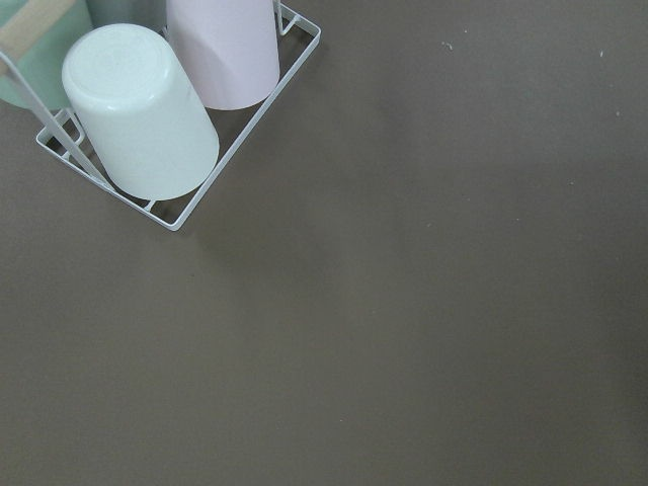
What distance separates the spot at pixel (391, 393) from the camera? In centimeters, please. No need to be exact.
~37 centimeters

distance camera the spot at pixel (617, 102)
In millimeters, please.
~469 millimeters

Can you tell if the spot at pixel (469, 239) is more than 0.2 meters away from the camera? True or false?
true

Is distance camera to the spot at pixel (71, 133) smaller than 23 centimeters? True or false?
false

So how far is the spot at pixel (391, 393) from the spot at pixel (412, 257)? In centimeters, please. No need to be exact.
~11 centimeters

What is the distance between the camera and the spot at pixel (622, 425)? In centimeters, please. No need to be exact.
~39 centimeters

